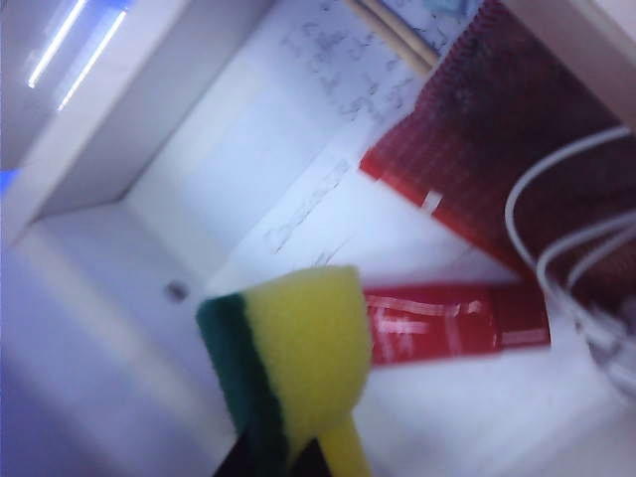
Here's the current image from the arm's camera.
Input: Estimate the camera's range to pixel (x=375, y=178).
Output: ~23.1 cm
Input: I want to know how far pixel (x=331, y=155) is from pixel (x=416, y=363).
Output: ~11.5 cm
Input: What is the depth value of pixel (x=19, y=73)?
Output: ~26.1 cm
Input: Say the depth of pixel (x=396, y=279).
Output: ~24.1 cm
